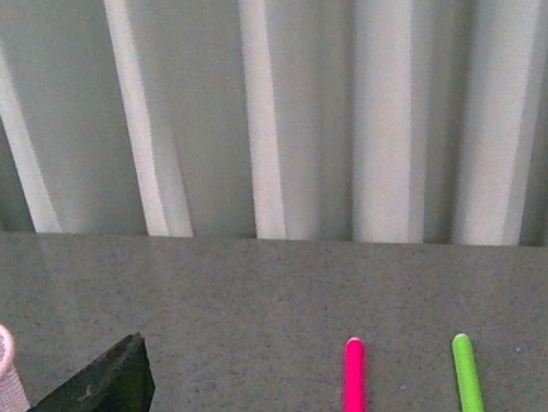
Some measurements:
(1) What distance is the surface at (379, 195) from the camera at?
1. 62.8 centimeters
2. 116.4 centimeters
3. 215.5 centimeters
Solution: 1
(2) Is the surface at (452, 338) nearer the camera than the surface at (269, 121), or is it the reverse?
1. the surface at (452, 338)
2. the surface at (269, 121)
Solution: 1
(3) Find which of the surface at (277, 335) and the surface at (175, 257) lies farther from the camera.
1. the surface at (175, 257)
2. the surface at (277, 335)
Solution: 1
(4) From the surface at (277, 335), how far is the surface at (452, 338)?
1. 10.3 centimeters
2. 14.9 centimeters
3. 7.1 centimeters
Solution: 2
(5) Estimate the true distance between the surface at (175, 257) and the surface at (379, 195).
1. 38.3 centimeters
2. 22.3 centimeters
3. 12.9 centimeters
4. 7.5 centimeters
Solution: 2
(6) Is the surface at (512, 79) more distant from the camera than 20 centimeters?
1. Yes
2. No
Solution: 1
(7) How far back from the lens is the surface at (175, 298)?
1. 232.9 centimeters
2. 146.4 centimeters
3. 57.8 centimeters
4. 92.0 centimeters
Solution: 3
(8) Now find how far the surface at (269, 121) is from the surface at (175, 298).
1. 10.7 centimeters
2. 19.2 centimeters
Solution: 2
